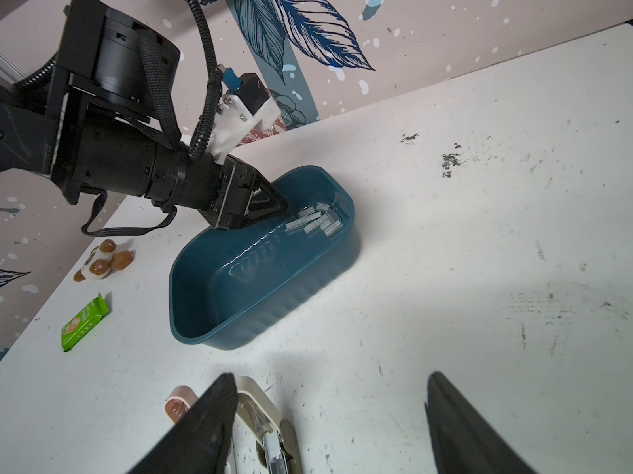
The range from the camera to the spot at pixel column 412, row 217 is 13.2 in.
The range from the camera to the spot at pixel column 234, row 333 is 11.7 in.
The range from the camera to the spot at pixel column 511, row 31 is 17.2 in.
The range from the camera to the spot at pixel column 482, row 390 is 8.3 in.
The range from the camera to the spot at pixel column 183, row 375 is 13.7 in.
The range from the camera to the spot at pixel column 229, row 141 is 11.0 in.
